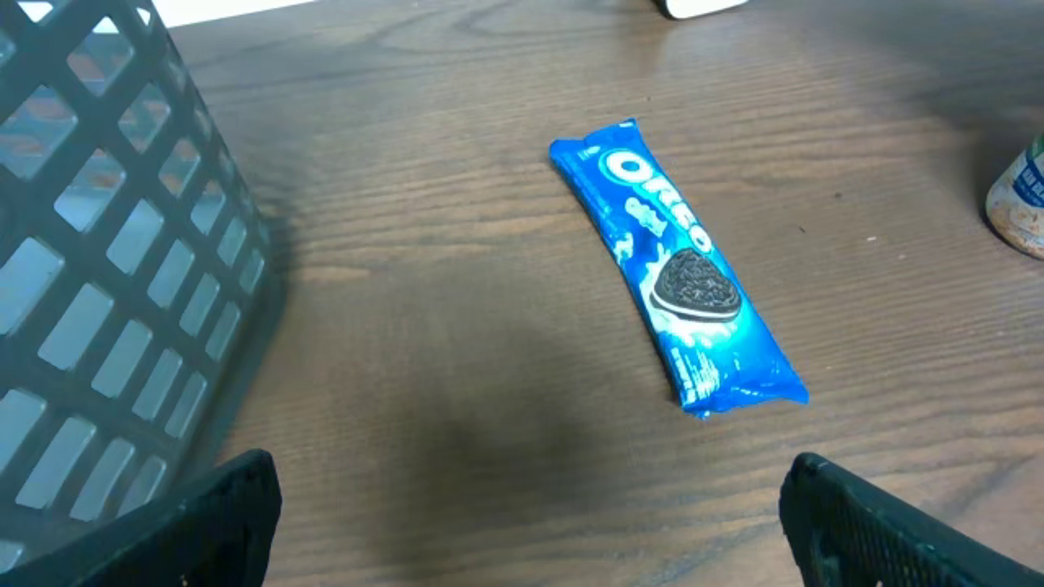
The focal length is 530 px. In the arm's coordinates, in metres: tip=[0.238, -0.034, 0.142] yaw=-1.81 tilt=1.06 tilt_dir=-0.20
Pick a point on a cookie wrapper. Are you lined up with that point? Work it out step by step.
Cookie wrapper: at (729, 369)
Going straight down, the gripper lands at: (547, 583)
Offset right in the image ≈ 0.086 m
Offset up in the image ≈ 0.084 m
Image right, in the arm's axes = (cos(yaw), sin(yaw)) = (cos(-1.81), sin(-1.81)) = (-0.237, -0.972)
Image up, in the arm's axes = (-sin(yaw), cos(yaw)) = (0.972, -0.237)
Move = offset right * image right + offset up * image up = 0.086 * (-0.237, -0.972) + 0.084 * (0.972, -0.237) = (0.061, -0.103) m
New position = tip + move = (0.238, -0.034) + (0.061, -0.103) = (0.299, -0.137) m
Length of the move = sqrt(0.061^2 + (-0.103)^2) = 0.120 m
Lined up (within 0.02 m)? 0.120 >= 0.02, so no
